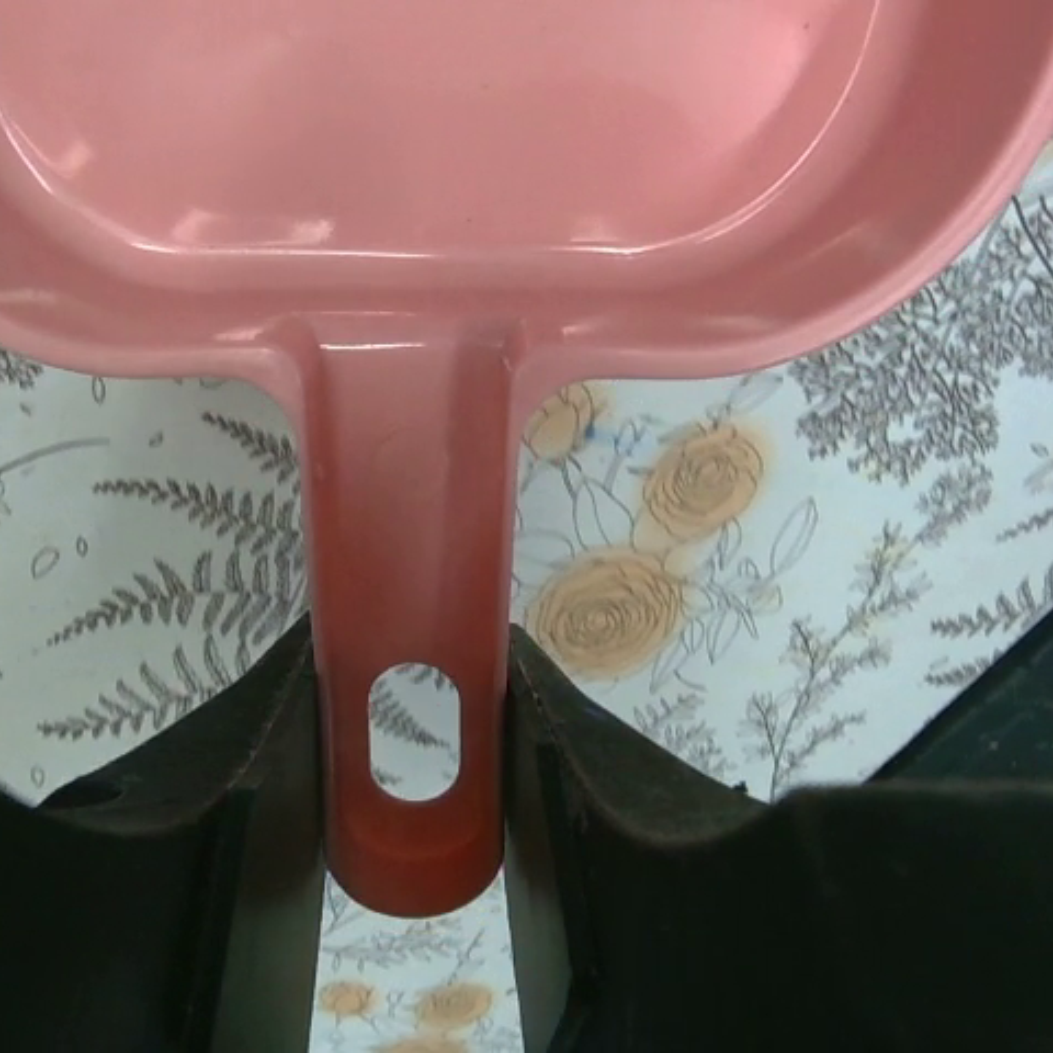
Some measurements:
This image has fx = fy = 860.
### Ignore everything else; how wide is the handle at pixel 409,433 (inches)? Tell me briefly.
The width of the handle at pixel 409,433 is 1.0 inches.

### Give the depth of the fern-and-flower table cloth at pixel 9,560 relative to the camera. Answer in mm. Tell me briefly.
The z-distance from the camera to the fern-and-flower table cloth at pixel 9,560 is 183 millimeters.

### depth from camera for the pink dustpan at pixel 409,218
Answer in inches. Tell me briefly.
Looking through the camera, the pink dustpan at pixel 409,218 is about 4.7 inches away.

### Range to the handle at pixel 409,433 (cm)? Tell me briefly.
From the lens, the handle at pixel 409,433 is about 10.6 centimeters away.

